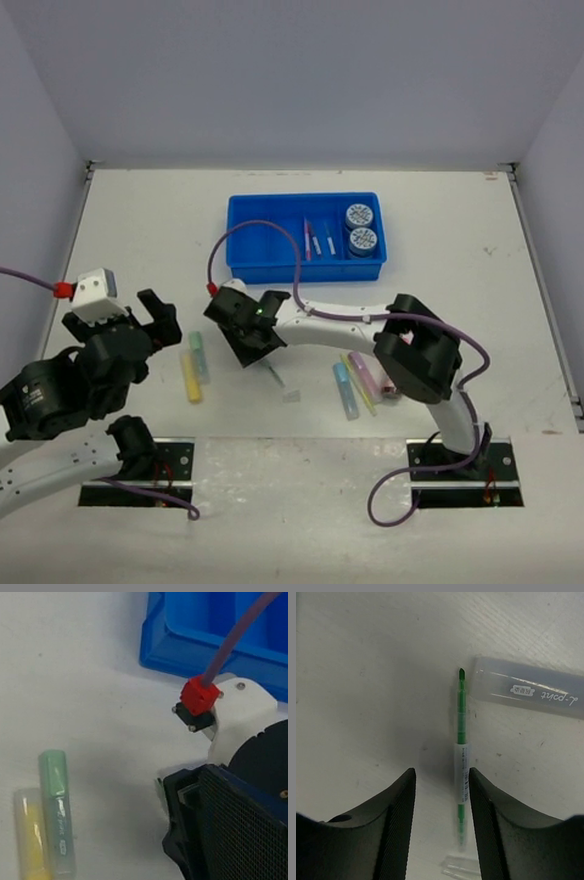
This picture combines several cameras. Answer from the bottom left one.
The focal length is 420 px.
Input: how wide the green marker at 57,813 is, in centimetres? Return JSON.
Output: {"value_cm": 2.5}
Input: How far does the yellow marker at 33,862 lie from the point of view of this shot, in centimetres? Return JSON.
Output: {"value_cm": 36.1}
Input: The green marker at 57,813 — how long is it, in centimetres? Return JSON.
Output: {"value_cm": 11.7}
